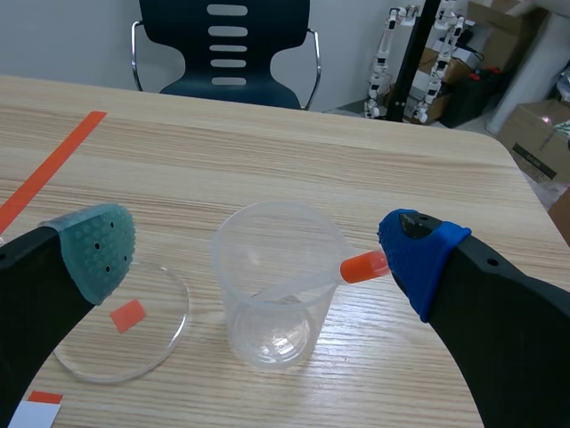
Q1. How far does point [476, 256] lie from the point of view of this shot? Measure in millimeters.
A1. Somewhere near 82 mm.

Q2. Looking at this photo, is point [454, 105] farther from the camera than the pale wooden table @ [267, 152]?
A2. yep

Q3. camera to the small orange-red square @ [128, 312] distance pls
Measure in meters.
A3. 0.258 m or so.

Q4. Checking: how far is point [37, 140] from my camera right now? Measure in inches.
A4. Looks like 15.3 in.

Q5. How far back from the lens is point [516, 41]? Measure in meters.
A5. I'd say 1.818 m.

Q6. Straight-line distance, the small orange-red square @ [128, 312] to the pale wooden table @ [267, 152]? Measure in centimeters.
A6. Looks like 23.4 cm.

